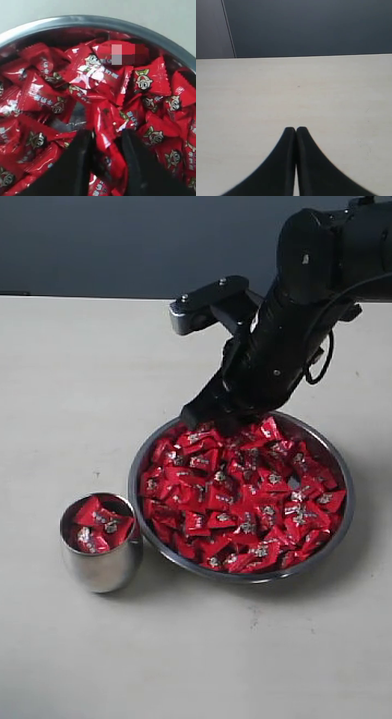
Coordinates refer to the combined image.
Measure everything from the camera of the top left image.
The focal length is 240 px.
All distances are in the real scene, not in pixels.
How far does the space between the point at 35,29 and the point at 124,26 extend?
6.0 centimetres

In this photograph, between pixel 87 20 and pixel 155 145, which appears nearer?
pixel 87 20

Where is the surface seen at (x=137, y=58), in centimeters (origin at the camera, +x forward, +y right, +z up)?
(16.6, 2.8, 2.8)

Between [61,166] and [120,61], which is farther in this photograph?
[120,61]

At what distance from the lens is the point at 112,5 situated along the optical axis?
19.4cm

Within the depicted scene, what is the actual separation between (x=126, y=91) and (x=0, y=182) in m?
0.111

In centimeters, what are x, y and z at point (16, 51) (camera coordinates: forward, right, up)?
(17.7, -5.9, 3.4)

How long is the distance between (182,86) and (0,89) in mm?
133

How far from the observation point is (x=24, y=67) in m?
0.184

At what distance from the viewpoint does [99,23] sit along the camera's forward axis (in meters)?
0.160

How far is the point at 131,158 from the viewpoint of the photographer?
100 millimetres

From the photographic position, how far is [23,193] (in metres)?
0.068

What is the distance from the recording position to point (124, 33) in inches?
6.31

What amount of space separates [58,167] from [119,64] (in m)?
0.104

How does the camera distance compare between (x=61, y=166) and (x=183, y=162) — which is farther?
(x=183, y=162)

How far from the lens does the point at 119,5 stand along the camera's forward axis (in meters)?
0.194

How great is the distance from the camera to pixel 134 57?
0.542ft
